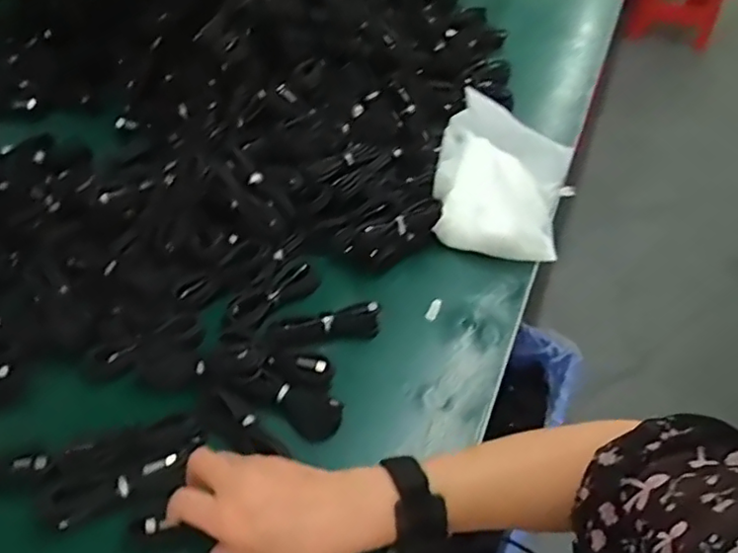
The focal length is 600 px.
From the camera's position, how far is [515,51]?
133.1cm

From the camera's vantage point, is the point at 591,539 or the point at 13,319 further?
the point at 13,319

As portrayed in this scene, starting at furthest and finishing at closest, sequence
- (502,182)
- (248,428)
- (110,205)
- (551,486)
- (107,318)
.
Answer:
(502,182), (110,205), (107,318), (248,428), (551,486)

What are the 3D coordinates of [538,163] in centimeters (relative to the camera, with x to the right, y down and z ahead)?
(22.2, -14.8, 78.5)

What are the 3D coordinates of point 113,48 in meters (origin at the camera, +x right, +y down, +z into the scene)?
(-0.364, -0.324, 0.854)

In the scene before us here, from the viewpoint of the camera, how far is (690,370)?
6.622 feet

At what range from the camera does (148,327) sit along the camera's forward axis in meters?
0.577

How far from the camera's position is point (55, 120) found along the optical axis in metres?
0.804

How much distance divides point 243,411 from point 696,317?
1.793 meters

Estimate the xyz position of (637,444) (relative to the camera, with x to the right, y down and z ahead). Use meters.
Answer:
(0.173, 0.109, 0.387)

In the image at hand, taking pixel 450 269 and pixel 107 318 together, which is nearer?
pixel 107 318

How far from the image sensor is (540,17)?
1.262 m

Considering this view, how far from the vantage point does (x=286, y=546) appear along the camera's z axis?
39.8cm

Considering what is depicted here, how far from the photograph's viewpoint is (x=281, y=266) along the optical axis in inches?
25.51

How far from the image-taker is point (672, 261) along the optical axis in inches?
72.62

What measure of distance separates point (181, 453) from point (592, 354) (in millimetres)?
1940

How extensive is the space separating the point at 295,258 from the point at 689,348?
1.772m

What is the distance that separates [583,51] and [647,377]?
4.692 feet

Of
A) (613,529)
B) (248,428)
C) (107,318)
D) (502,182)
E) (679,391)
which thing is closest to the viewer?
(613,529)

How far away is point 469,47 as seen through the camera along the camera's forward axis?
946 mm

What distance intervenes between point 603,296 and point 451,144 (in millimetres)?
1476

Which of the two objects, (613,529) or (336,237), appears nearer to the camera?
(613,529)

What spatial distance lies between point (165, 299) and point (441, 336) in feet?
0.912
